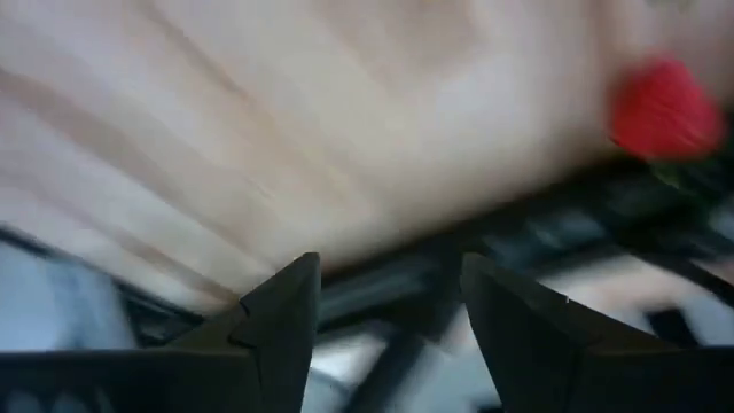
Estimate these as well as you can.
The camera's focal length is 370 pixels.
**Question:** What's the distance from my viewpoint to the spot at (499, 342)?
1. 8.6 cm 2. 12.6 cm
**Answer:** 1

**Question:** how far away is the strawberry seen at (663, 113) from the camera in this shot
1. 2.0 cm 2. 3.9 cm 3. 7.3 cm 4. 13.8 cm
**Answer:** 4

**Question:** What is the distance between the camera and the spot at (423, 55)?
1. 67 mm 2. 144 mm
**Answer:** 2

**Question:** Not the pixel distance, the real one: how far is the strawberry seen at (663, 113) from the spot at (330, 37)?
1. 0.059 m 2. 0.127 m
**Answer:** 2

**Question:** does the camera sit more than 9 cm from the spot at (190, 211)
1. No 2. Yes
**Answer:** 2

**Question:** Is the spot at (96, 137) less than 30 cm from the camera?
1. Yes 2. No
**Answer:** 1

